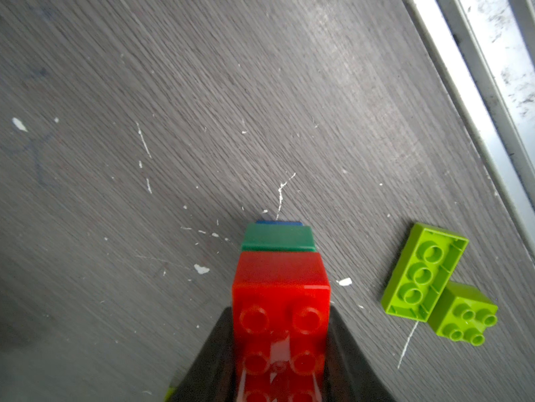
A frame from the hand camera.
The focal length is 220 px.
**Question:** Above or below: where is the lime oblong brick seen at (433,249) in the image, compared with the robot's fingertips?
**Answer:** above

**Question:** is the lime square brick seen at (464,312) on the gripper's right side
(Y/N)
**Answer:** Y

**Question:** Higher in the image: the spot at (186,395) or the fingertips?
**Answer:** the fingertips

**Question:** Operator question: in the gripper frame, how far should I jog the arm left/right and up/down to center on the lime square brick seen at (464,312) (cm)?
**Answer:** right by 12.5 centimetres; down by 4.4 centimetres

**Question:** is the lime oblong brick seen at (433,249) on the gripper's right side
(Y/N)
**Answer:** Y

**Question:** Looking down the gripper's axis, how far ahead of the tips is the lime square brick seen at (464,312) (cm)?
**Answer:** 3.6 centimetres

